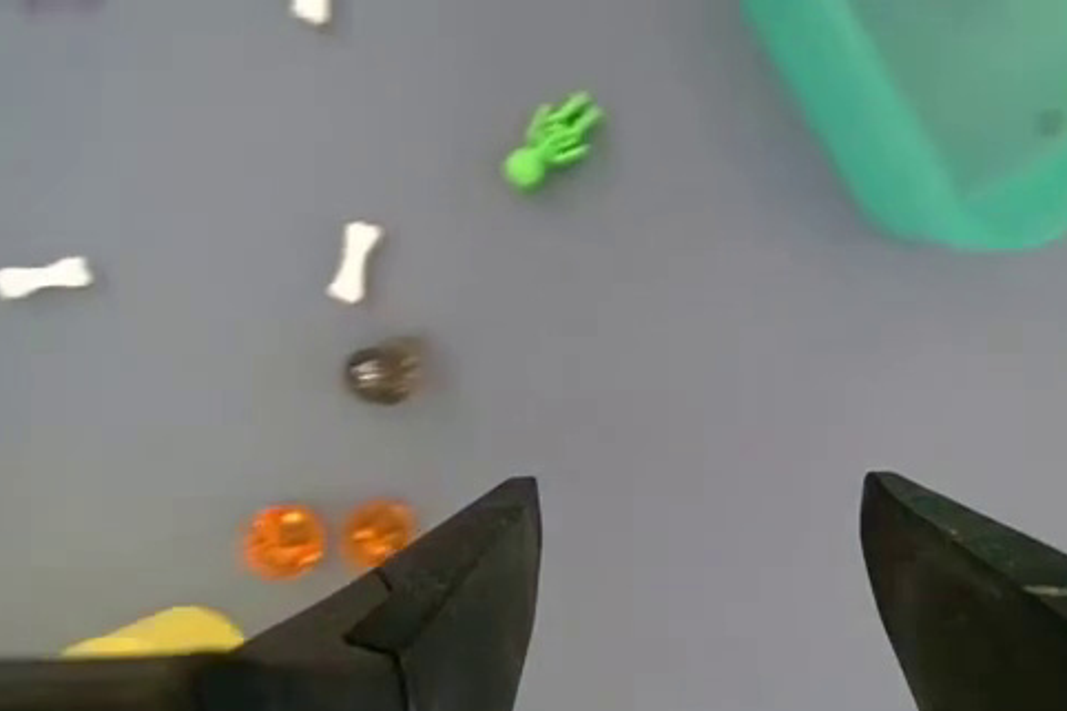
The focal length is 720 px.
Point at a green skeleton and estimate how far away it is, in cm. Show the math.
Location: (556, 147)
Edge pixels: (527, 188), (584, 94)
Span in pixels = √((584 − 527)² + (188 − 94)²) = 110 px
Physical span ≈ 3.4 cm
Depth = focal length × physical span / span in pixels = 720 × 3.4 / 110 = 22.3 cm
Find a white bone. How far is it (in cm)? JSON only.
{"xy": [60, 275], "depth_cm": 22.2}
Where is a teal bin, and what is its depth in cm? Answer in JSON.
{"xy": [995, 109], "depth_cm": 23.8}
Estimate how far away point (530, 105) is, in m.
0.229
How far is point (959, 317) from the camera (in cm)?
24.5
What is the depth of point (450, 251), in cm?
23.2
